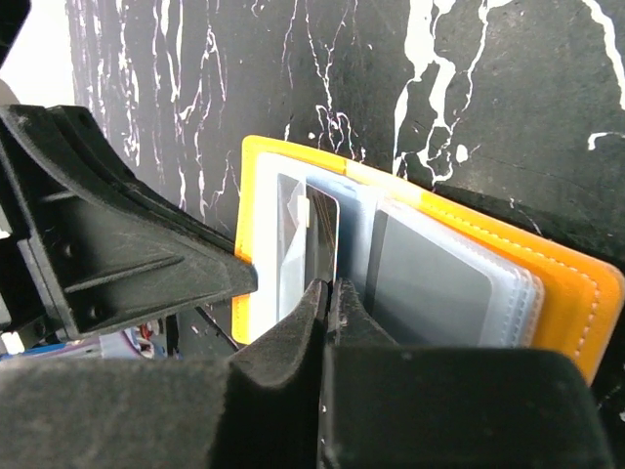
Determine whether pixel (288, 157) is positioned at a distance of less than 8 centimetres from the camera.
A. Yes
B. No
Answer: B.
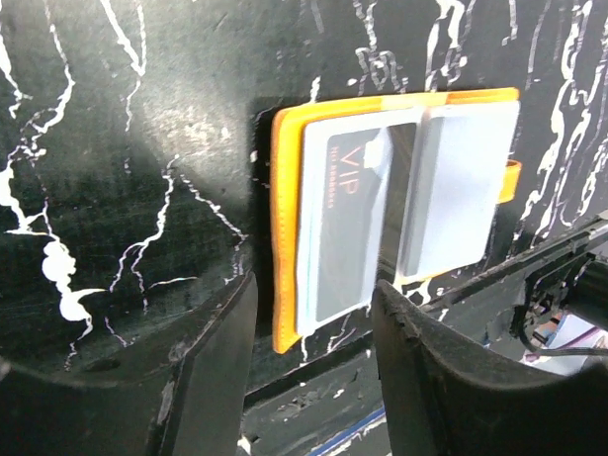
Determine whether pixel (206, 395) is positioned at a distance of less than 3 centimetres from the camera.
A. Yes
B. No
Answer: B.
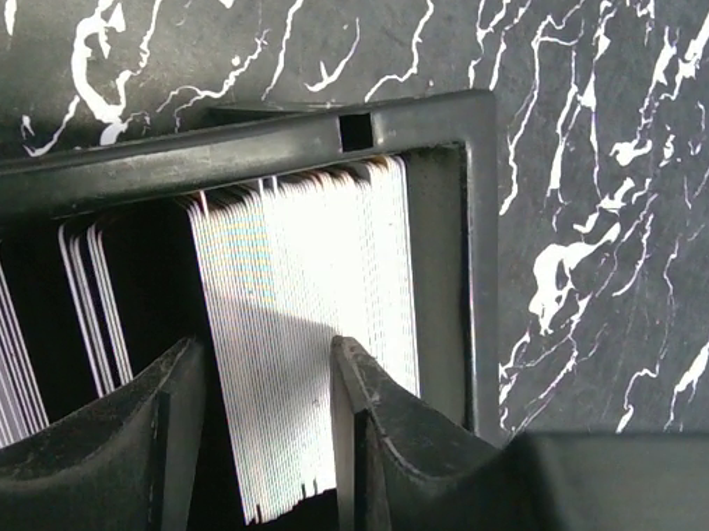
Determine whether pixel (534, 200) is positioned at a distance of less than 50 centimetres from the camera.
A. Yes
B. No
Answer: A.
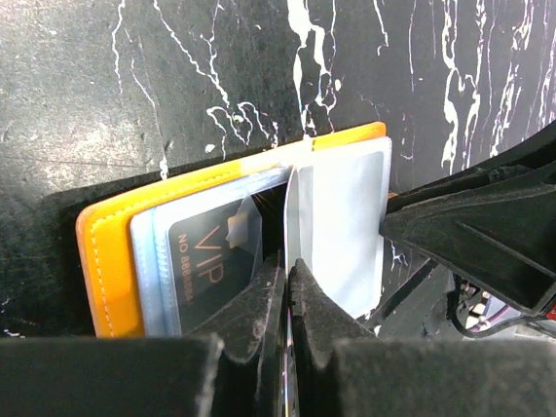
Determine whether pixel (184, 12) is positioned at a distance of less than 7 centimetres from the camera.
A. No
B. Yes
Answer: A.
